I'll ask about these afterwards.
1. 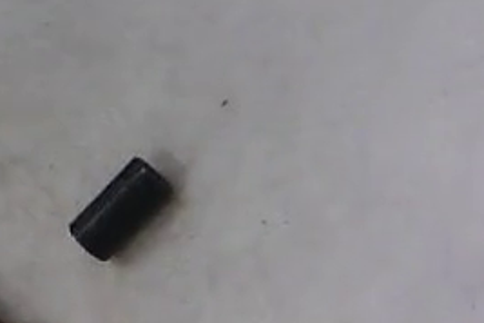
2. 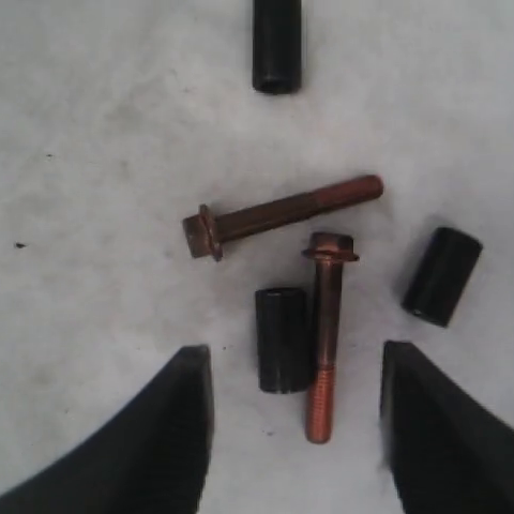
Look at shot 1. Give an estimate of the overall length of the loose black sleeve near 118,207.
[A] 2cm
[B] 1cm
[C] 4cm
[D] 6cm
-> C
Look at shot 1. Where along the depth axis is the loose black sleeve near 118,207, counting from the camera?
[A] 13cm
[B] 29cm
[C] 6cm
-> B
